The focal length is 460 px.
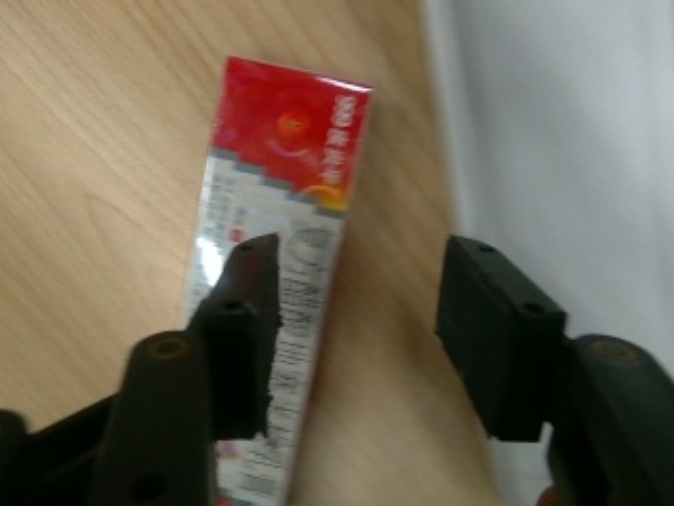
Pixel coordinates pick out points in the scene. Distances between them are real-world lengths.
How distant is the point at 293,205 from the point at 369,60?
55 millimetres

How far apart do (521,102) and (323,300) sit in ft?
0.29

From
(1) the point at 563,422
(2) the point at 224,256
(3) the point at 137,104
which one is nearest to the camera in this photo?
(1) the point at 563,422

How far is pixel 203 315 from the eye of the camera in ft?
0.24

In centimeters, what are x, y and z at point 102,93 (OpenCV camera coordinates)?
(-7.5, -5.1, 14.2)

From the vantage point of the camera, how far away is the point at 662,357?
6.16 inches

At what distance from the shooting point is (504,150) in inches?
5.79

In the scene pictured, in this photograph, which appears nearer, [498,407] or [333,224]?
[498,407]

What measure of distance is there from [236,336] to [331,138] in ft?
0.22

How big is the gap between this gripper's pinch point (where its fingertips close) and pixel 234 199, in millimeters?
39

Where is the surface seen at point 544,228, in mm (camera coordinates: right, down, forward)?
(67, -8, 151)

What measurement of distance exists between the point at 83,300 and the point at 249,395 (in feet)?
0.34

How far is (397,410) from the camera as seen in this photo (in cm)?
15.7

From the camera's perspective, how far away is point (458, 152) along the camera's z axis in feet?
0.48

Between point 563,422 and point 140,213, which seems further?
point 140,213

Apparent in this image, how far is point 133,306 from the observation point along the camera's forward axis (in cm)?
15.1

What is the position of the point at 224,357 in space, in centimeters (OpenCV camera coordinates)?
(-1.8, 1.7, 7.3)

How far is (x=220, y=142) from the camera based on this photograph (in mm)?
121

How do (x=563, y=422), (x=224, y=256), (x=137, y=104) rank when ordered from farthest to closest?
(x=137, y=104)
(x=224, y=256)
(x=563, y=422)

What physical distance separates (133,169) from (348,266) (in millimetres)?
77

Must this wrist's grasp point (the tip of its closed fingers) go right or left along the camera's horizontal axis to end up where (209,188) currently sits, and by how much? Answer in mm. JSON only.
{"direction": "left", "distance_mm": 38}

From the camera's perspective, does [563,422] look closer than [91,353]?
Yes

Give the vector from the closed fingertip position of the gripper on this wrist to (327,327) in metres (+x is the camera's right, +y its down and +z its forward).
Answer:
(-0.007, 0.019, 0.040)

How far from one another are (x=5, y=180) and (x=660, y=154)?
0.21 metres

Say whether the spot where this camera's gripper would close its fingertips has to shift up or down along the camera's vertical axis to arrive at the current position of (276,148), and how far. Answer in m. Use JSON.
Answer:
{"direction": "up", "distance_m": 0.034}

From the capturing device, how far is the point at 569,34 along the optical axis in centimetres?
14.3

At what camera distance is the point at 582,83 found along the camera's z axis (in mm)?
145
